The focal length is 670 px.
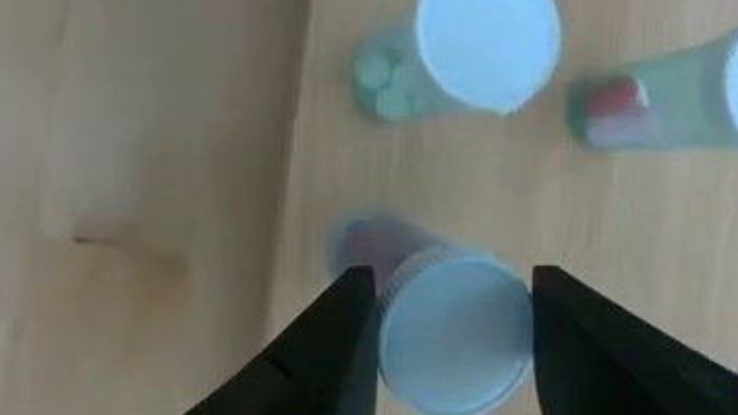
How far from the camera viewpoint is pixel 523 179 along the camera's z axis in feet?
0.584

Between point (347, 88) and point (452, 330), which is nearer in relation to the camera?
point (452, 330)

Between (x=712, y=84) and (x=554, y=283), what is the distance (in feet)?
0.187

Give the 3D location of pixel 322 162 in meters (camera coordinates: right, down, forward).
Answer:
(-0.011, -0.011, 0.166)

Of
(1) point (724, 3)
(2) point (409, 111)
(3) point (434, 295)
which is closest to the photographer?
(3) point (434, 295)

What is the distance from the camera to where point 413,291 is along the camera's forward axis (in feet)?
0.331

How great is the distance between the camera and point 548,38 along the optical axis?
0.113 meters

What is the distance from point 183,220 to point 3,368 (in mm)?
63

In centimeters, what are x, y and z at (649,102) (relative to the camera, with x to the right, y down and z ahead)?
(6.5, -2.4, 15.1)

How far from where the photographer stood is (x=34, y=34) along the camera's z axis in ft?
0.625

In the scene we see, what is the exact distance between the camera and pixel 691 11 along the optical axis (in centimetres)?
18.8

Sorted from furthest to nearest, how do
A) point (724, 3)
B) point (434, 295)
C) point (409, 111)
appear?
point (724, 3)
point (409, 111)
point (434, 295)

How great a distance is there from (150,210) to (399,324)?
121 millimetres

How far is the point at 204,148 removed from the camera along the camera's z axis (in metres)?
0.202

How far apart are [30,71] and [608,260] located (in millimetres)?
169

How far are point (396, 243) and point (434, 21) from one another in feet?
0.212

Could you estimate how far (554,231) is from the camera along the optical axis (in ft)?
0.593

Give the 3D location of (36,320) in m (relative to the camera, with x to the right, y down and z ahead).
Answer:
(-0.093, 0.031, 0.194)

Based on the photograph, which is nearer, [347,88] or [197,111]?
[347,88]

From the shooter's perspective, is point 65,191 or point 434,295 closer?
point 434,295

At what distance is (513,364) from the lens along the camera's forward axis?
10.5 cm

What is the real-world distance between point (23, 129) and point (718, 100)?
6.89 inches

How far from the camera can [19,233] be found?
192 millimetres
